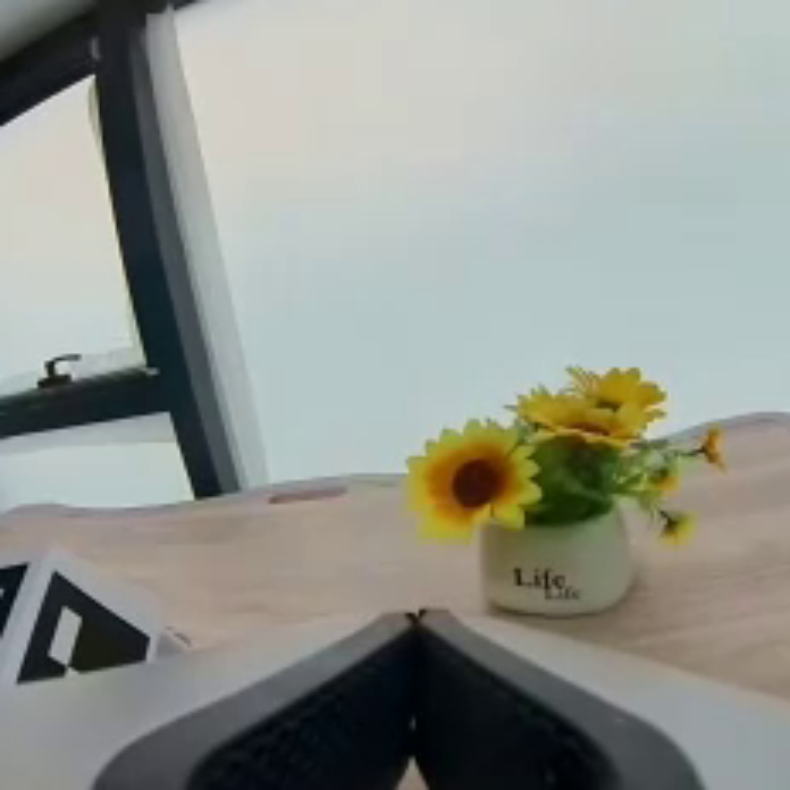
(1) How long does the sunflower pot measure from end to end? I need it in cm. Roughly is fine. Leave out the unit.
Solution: 12
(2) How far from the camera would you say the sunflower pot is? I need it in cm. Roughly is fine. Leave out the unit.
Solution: 37
